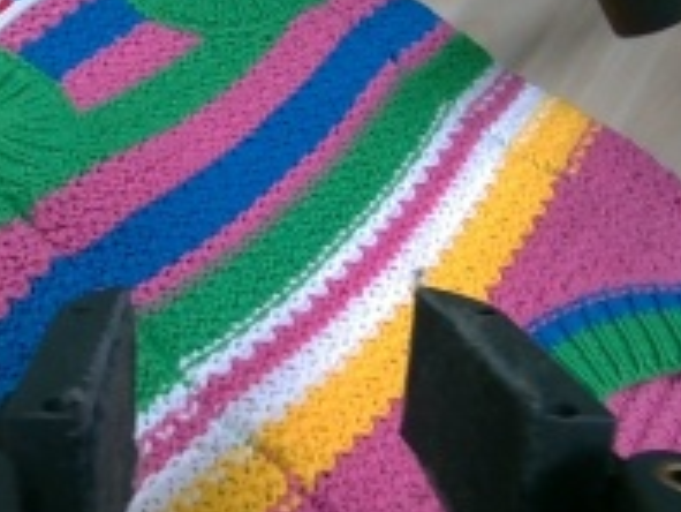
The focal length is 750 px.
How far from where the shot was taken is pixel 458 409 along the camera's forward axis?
0.296ft

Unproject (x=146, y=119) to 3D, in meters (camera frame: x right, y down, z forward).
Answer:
(-0.046, -0.032, 0.175)

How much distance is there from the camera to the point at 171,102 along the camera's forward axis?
0.182m

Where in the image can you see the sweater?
(254, 181)

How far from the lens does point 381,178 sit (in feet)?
0.620

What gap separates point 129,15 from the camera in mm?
194

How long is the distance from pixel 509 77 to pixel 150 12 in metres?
0.100

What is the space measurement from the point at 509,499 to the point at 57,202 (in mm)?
112

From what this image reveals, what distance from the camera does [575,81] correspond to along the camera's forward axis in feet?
0.790

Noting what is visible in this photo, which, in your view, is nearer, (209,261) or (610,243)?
(209,261)

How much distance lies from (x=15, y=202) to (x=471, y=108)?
121 millimetres

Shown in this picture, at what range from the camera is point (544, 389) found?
0.259 feet

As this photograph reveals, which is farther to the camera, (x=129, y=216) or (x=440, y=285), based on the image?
(x=440, y=285)

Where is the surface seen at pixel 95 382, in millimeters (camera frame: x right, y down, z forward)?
(-26, 13, 77)

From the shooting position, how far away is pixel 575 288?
18.7cm

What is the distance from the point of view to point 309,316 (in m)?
0.163

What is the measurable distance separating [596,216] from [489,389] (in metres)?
0.129
